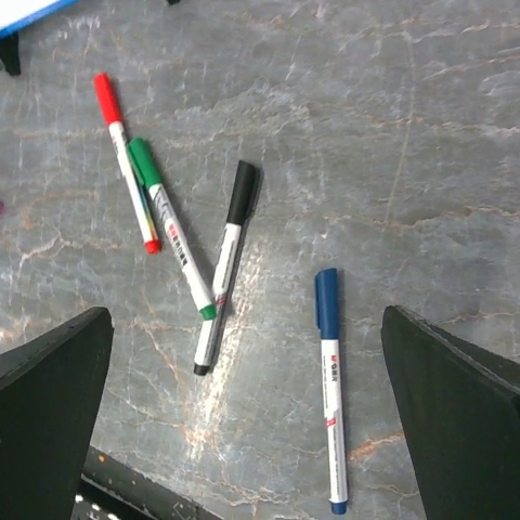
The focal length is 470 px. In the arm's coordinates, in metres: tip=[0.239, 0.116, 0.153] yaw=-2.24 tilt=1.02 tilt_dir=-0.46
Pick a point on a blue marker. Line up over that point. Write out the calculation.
Blue marker: pixel (325, 281)
Where the gripper would land: (326, 312)
Gap right in the picture: about 0.000 m
Gap up in the picture: about 0.019 m
Picture right, in the arm's axes = (cos(yaw), sin(yaw)) = (cos(-2.24), sin(-2.24)) = (-0.620, -0.784)
Picture up, in the arm's axes = (-sin(yaw), cos(yaw)) = (0.784, -0.620)
Move = gap right * picture right + gap up * picture up = 0.000 * (-0.620, -0.784) + 0.019 * (0.784, -0.620) = (0.015, -0.012) m
New position = tip + move = (0.239, 0.116) + (0.015, -0.012) = (0.254, 0.104) m
Length of the move = sqrt(0.015^2 + (-0.012)^2) = 0.019 m
Already lined up (within 0.02 m)? 0.019 < 0.02, so yes
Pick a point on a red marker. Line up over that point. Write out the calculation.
Red marker: pixel (102, 81)
Where the gripper would land: (326, 312)
Gap right in the picture: about -0.160 m
Gap up in the picture: about 0.169 m
Picture right, in the arm's axes = (cos(yaw), sin(yaw)) = (cos(-2.24), sin(-2.24)) = (-0.620, -0.784)
Picture up, in the arm's axes = (-sin(yaw), cos(yaw)) = (0.784, -0.620)
Move = gap right * picture right + gap up * picture up = -0.160 * (-0.620, -0.784) + 0.169 * (0.784, -0.620) = (0.232, 0.021) m
New position = tip + move = (0.239, 0.116) + (0.232, 0.021) = (0.471, 0.137) m
Length of the move = sqrt(0.232^2 + 0.021^2) = 0.233 m
Already lined up (within 0.02 m)? 0.233 >= 0.02, so no
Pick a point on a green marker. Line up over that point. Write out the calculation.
Green marker: pixel (137, 148)
Where the gripper would land: (326, 312)
Gap right in the picture: about -0.130 m
Gap up in the picture: about 0.114 m
Picture right, in the arm's axes = (cos(yaw), sin(yaw)) = (cos(-2.24), sin(-2.24)) = (-0.620, -0.784)
Picture up, in the arm's axes = (-sin(yaw), cos(yaw)) = (0.784, -0.620)
Move = gap right * picture right + gap up * picture up = -0.130 * (-0.620, -0.784) + 0.114 * (0.784, -0.620) = (0.170, 0.031) m
New position = tip + move = (0.239, 0.116) + (0.170, 0.031) = (0.409, 0.147) m
Length of the move = sqrt(0.170^2 + 0.031^2) = 0.173 m
Already lined up (within 0.02 m)? 0.173 >= 0.02, so no
